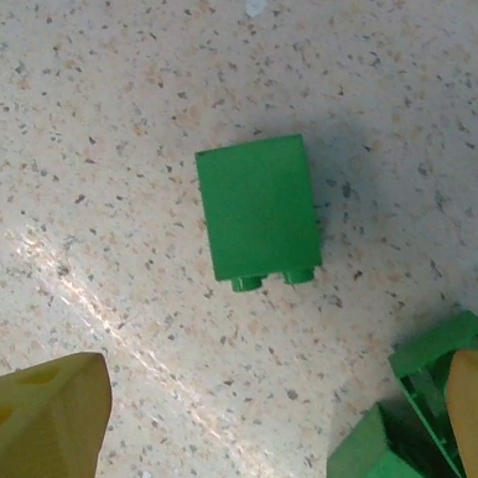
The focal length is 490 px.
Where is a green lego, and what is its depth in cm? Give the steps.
Pixel: (256, 191)
Opposite edges: (248, 142), (270, 273)
Size in the image = √((270 - 248)² + (273 - 142)²) = 133 px
Physical size ≈ 3.8 cm
Distance from the camera = focal length × physical size / size in the image = 490 × 3.8 / 133 = 14.0 cm
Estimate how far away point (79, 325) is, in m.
0.18
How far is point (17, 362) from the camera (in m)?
0.18
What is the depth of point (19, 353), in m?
0.18
